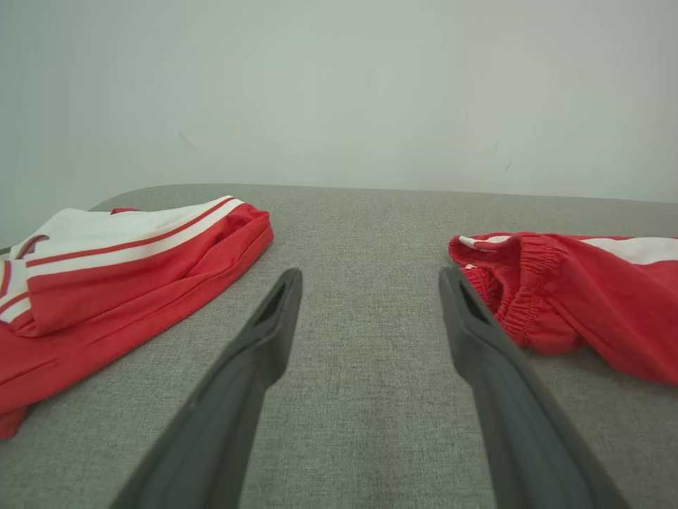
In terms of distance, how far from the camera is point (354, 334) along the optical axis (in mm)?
219

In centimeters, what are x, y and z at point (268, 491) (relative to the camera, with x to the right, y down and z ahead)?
(-3.1, 10.4, 15.4)

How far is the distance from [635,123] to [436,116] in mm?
353

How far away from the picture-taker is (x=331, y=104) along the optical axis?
1.779ft

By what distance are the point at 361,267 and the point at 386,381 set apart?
0.104m

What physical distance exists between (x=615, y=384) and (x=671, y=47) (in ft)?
2.043

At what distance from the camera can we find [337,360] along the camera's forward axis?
204 mm

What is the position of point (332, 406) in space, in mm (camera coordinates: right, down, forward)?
(-4, 80, 182)

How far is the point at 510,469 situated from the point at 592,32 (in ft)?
2.183

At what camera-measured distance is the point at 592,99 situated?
52.2cm

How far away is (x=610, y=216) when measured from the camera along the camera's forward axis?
1.216ft

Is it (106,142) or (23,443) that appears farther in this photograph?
(106,142)

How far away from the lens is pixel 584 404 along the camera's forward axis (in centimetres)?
17.9

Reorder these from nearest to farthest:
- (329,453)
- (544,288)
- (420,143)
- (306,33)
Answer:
1. (329,453)
2. (544,288)
3. (306,33)
4. (420,143)

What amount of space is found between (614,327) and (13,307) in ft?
1.072

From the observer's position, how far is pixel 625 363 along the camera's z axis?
0.181m

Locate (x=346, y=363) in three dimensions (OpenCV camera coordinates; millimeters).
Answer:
(4, 63, 203)

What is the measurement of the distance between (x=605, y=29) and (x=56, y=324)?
73.2 centimetres

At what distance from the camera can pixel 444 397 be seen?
0.605 ft

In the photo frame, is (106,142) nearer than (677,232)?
No

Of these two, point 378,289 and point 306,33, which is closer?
point 378,289

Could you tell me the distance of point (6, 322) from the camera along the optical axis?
0.620 ft

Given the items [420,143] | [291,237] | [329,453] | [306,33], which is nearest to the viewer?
[329,453]
